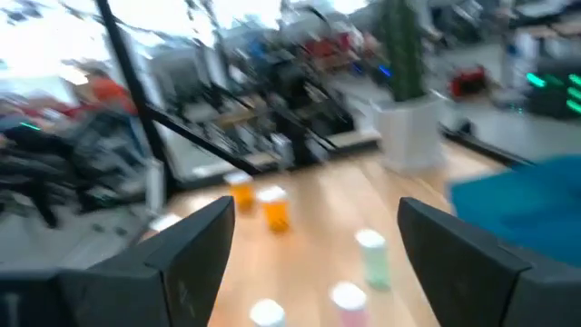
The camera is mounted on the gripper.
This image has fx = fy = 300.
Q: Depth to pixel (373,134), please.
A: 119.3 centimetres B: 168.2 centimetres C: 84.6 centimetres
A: C
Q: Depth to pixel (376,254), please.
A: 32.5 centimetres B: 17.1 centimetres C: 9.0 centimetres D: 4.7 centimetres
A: A
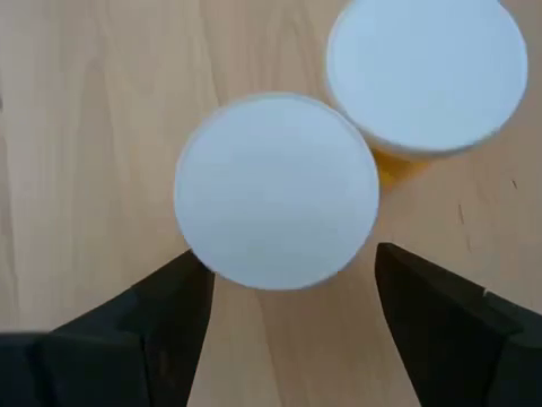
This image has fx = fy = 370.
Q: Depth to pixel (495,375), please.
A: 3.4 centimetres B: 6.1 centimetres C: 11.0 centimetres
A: B
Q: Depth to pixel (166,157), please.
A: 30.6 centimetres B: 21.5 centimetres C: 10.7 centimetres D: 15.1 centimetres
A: D
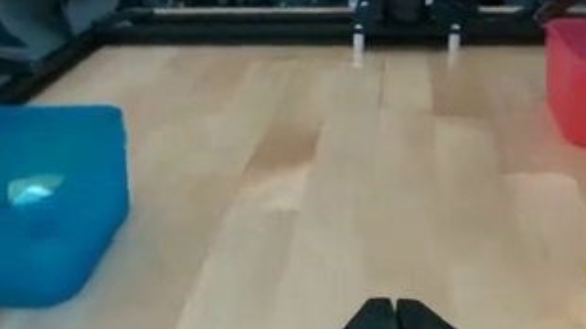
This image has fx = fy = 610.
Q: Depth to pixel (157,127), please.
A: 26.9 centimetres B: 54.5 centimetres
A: B
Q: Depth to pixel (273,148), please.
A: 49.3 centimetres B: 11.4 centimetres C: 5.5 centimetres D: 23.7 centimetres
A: A
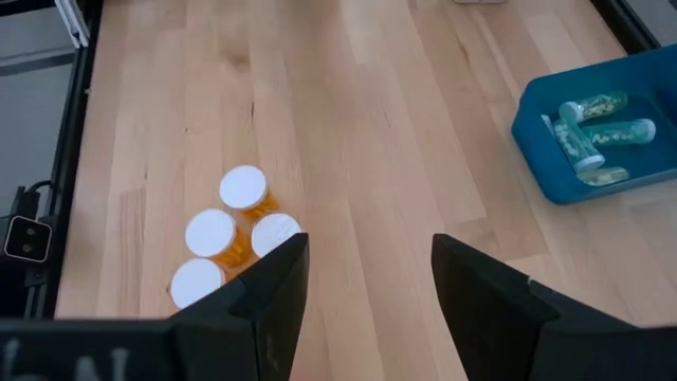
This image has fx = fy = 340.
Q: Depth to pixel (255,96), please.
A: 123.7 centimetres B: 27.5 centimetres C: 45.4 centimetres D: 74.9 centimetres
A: C
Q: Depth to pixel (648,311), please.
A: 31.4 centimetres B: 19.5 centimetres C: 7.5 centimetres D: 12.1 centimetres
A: A
